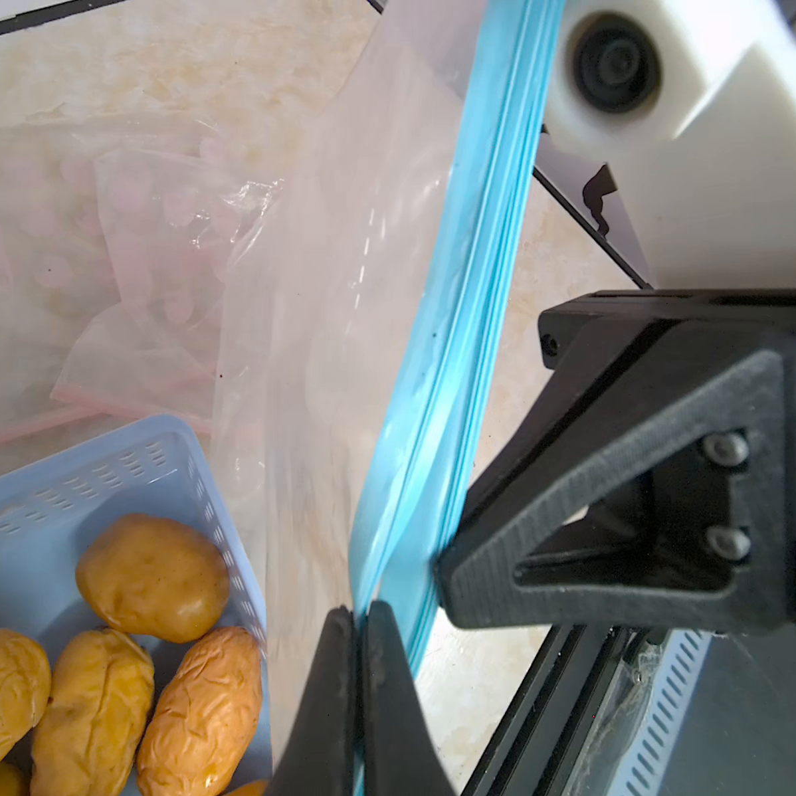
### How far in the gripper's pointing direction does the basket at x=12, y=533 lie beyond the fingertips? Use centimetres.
14.7 cm forward.

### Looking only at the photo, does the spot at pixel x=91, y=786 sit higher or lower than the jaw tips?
The spot at pixel x=91, y=786 is lower in the photo.

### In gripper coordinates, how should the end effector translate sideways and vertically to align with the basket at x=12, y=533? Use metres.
Move the gripper 0.214 m left and 0.117 m down.

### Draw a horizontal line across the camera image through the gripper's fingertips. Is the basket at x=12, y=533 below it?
No.

